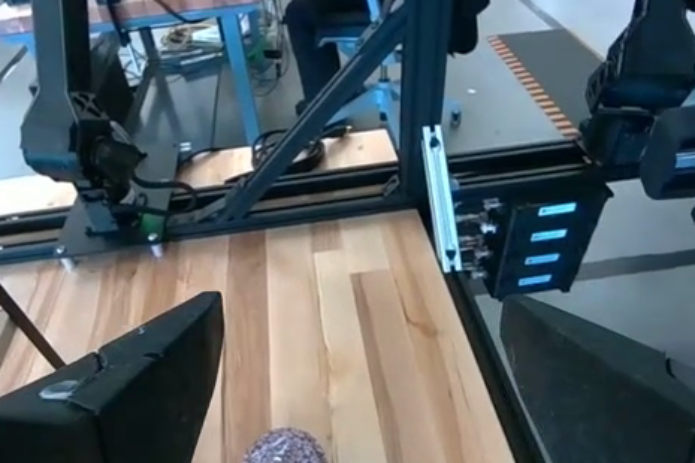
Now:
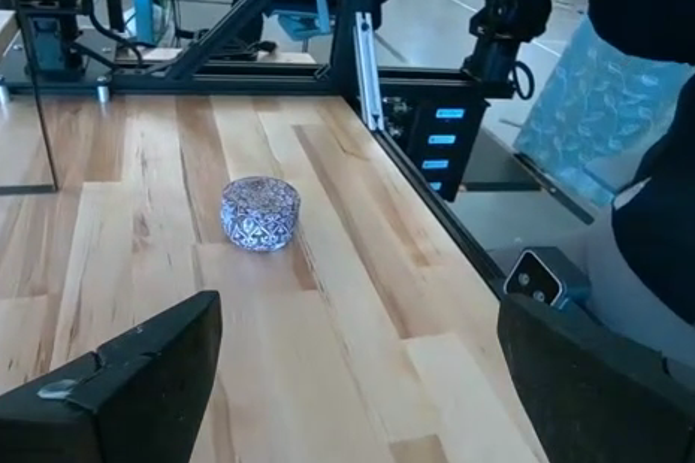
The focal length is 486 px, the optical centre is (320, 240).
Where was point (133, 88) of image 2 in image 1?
[187, 234]
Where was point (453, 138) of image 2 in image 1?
[564, 232]
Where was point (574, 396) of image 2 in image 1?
on the gripper
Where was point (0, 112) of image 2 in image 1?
[65, 286]
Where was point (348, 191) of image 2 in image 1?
[403, 401]
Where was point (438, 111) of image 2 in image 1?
[541, 209]
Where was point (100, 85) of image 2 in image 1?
[153, 244]
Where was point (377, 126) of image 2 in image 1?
[452, 265]
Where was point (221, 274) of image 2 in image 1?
out of view
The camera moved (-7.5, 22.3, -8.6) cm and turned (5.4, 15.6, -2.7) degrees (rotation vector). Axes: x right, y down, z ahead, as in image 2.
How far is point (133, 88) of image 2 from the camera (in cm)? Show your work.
In image 1: (187, 234)
Lens distortion: small
Corrected for the turn = (187, 234) rotated by (-5.4, -15.6, 2.7) degrees = (28, 272)
Parallax in y = 272 - 88 = 184 px
Pixels from centre = 272 - 240 = 32 px
Depth = (focal length * move down - pixels from centre * move ahead) / parallax = (486 * 22.3 - 32 * (-8.6)) / 184 = (10837.8 - (-275.2)) / 184 = 11113 / 184 = 60.4 cm
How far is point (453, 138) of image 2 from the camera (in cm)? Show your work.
In image 1: (564, 232)
Lens distortion: small
Corrected for the turn = (564, 232) rotated by (-5.4, -15.6, 2.7) degrees = (415, 284)
Parallax in y = 284 - 138 = 146 px
Pixels from centre = 284 - 240 = 44 px
Depth = (focal length * move down - pixels from centre * move ahead) / parallax = (486 * 22.3 - 44 * (-8.6)) / 146 = (10837.8 - (-378.4)) / 146 = 11216.2 / 146 = 76.8 cm
